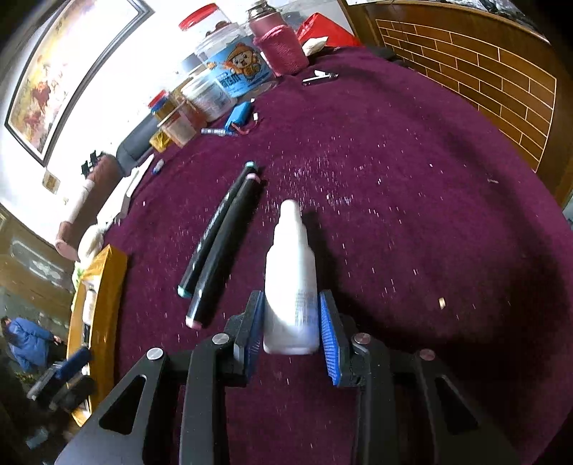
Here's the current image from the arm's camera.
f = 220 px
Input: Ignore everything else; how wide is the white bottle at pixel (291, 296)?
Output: 0.028m
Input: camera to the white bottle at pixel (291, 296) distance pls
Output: 0.110m
